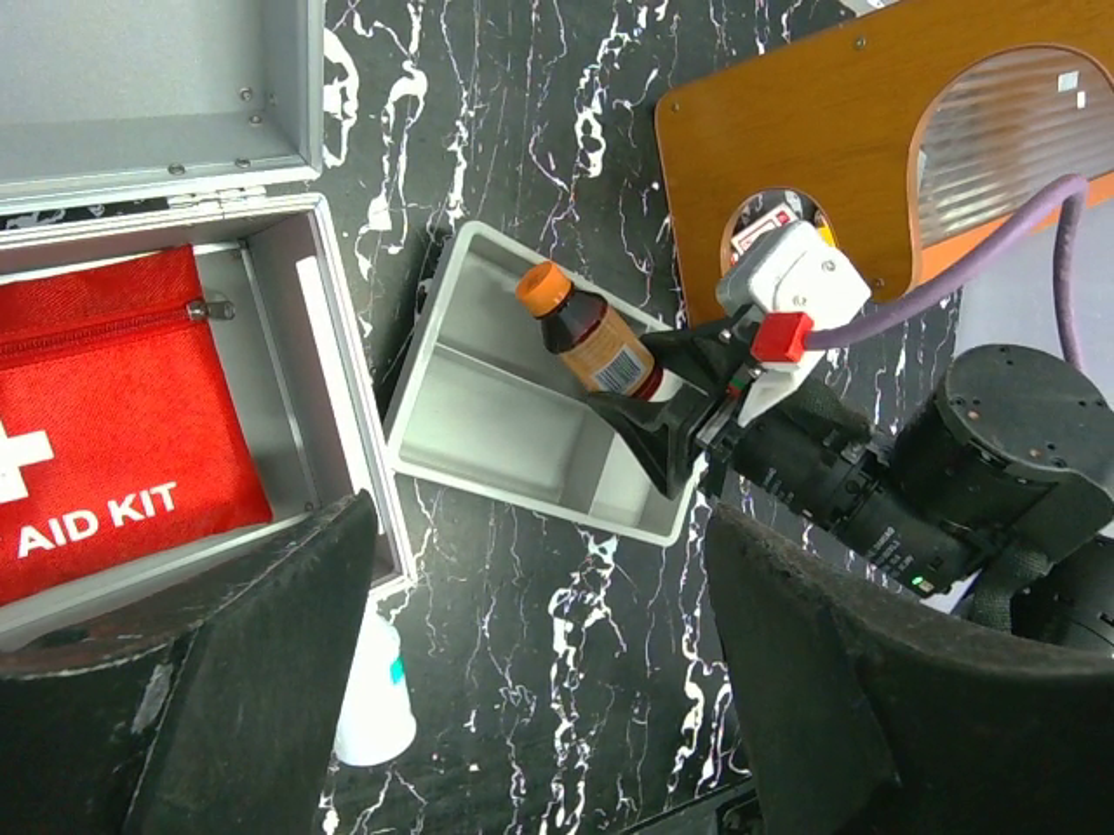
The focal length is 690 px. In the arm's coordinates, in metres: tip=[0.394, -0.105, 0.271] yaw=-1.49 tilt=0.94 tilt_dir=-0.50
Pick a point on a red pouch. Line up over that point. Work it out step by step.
Red pouch: pixel (126, 460)
Spot straight below the gripper: (256, 407)
Offset right in the picture ≈ -0.060 m
Offset up in the picture ≈ -0.015 m
Picture right, in the arm's axes = (cos(yaw), sin(yaw)) = (cos(-1.49), sin(-1.49)) = (0.081, -0.997)
Picture up, in the arm's axes = (-sin(yaw), cos(yaw)) = (0.997, 0.081)
Move = offset right × picture right + offset up × picture up = -0.060 × (0.081, -0.997) + (-0.015) × (0.997, 0.081) = (-0.020, 0.059) m
New position = tip + move = (0.394, -0.105) + (-0.020, 0.059) = (0.374, -0.046) m
Distance to move = √((-0.020)² + 0.059²) = 0.062 m
Lined up before moving (within 0.02 m)? 0.062 ≥ 0.02, so no
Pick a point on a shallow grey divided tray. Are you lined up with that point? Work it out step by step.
Shallow grey divided tray: pixel (489, 418)
Spot straight below the gripper: (256, 407)
Offset right in the picture ≈ 0.139 m
Offset up in the picture ≈ -0.015 m
Picture right, in the arm's axes = (cos(yaw), sin(yaw)) = (cos(-1.49), sin(-1.49)) = (0.081, -0.997)
Picture up, in the arm's axes = (-sin(yaw), cos(yaw)) = (0.997, 0.081)
Move = offset right × picture right + offset up × picture up = 0.139 × (0.081, -0.997) + (-0.015) × (0.997, 0.081) = (-0.004, -0.140) m
New position = tip + move = (0.394, -0.105) + (-0.004, -0.140) = (0.390, -0.245) m
Distance to move = √((-0.004)² + (-0.140)²) = 0.140 m
Lined up (within 0.02 m)? 0.140 ≥ 0.02, so no
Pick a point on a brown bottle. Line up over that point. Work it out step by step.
Brown bottle: pixel (585, 331)
Spot straight below the gripper: (256, 407)
Offset right in the picture ≈ 0.161 m
Offset up in the picture ≈ 0.039 m
Picture right, in the arm's axes = (cos(yaw), sin(yaw)) = (cos(-1.49), sin(-1.49)) = (0.081, -0.997)
Picture up, in the arm's axes = (-sin(yaw), cos(yaw)) = (0.997, 0.081)
Move = offset right × picture right + offset up × picture up = 0.161 × (0.081, -0.997) + 0.039 × (0.997, 0.081) = (0.052, -0.157) m
New position = tip + move = (0.394, -0.105) + (0.052, -0.157) = (0.446, -0.262) m
Distance to move = √(0.052² + (-0.157)²) = 0.165 m
Lined up before moving (within 0.02 m)? 0.165 ≥ 0.02, so no
